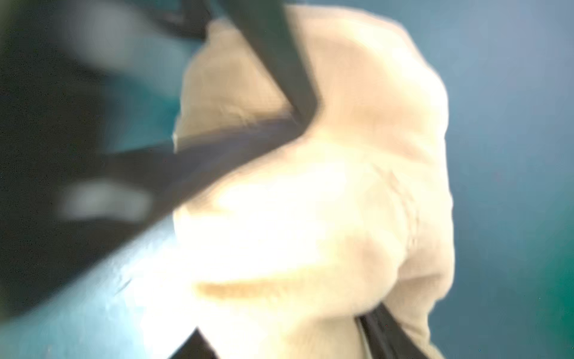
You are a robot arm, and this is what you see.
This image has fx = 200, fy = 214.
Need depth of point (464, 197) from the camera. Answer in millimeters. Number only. 153
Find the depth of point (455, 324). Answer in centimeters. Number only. 14.1
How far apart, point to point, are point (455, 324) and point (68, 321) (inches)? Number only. 9.3
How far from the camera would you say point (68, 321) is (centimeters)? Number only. 10.6
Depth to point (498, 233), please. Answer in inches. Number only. 6.1
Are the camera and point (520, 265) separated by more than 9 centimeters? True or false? True.
